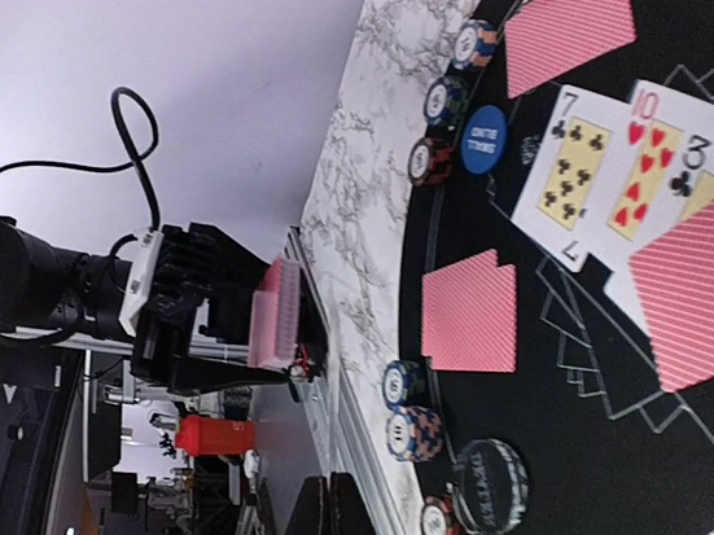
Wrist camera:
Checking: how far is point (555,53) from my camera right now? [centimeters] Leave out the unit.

22.9

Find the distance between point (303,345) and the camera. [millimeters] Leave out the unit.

607

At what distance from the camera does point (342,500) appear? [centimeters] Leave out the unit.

8.0

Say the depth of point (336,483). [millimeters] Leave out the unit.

88

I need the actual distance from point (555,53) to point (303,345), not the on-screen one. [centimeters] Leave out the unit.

48.4

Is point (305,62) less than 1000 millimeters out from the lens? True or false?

True

